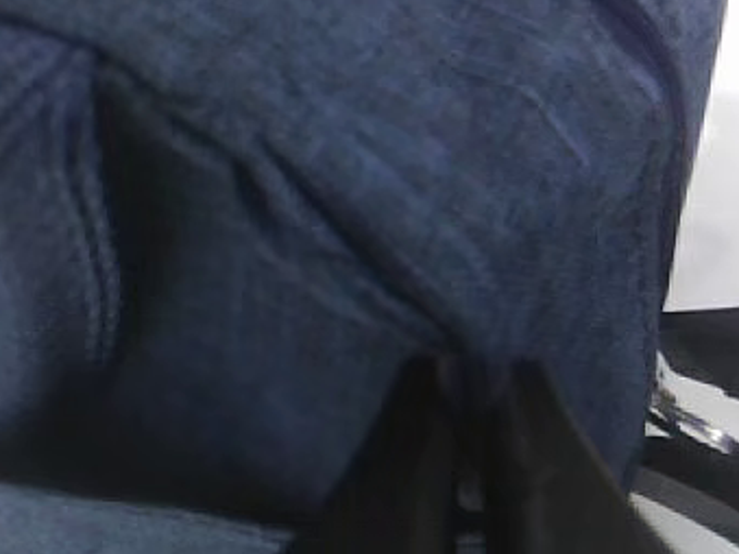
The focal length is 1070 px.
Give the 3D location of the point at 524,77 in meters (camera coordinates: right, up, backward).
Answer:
(0.016, 0.020, -0.108)

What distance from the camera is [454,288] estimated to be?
107 millimetres

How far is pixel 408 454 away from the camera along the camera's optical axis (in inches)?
3.80

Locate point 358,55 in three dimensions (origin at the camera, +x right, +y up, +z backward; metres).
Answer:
(-0.001, 0.022, -0.105)

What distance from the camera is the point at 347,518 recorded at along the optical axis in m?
0.088

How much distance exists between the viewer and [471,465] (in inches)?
4.10

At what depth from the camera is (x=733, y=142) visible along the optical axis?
257mm

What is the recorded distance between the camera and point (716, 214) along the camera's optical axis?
251 millimetres

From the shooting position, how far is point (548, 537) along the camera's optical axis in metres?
0.083

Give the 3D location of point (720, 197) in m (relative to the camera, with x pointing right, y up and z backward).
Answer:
(0.084, 0.019, -0.252)

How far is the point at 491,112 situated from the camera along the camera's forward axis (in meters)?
0.107

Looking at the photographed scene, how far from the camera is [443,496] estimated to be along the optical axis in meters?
0.092

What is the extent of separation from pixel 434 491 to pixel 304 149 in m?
0.034
